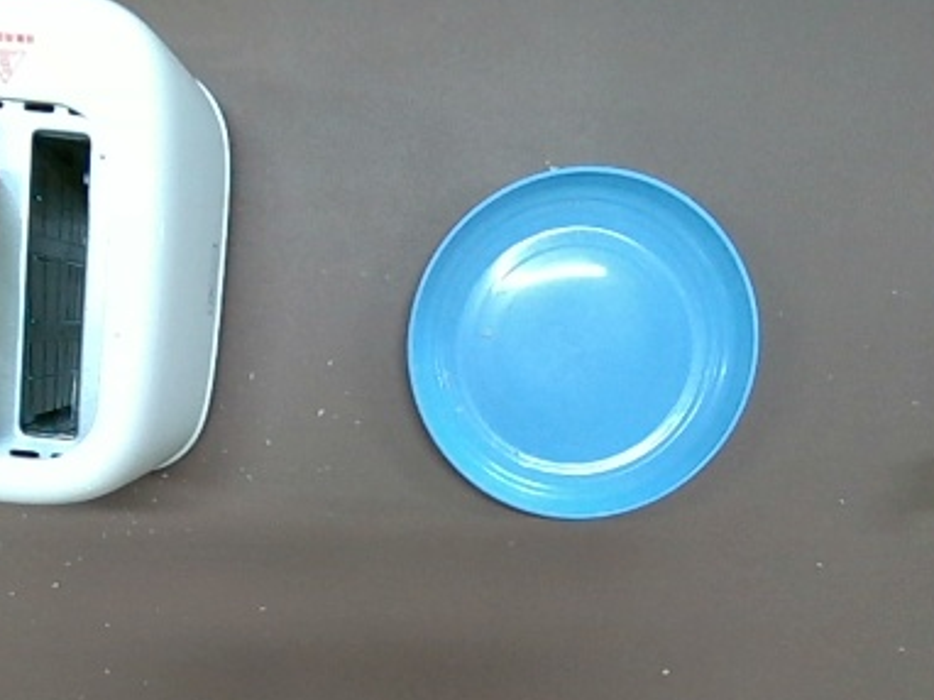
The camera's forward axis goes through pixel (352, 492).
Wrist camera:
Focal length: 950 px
Give me the signed offset of the toaster from the camera along each of the axes x forward, y left, z up, in meters.
0.389, 0.132, 0.172

